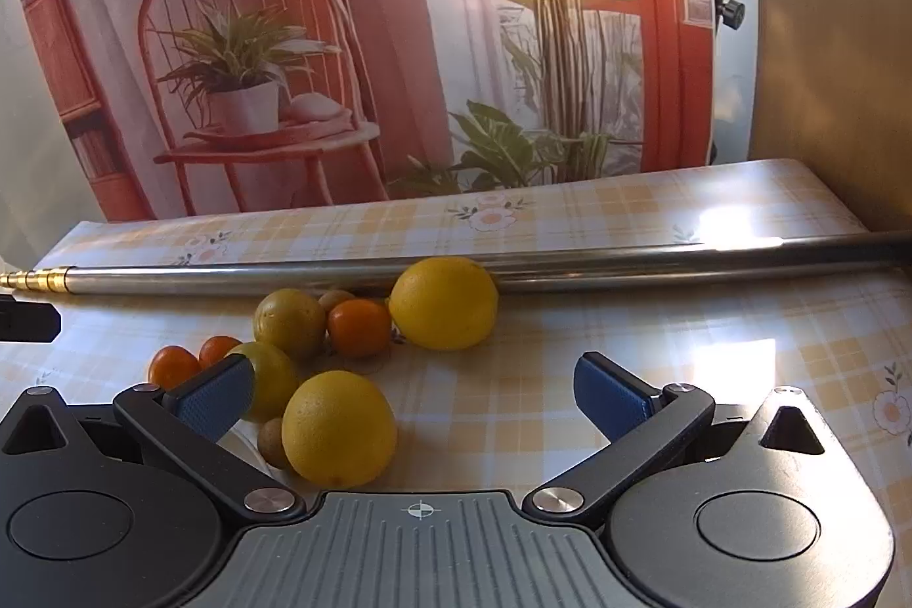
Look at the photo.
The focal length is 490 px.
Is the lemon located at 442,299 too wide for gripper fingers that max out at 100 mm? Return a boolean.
false
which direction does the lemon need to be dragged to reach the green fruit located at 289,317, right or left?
left
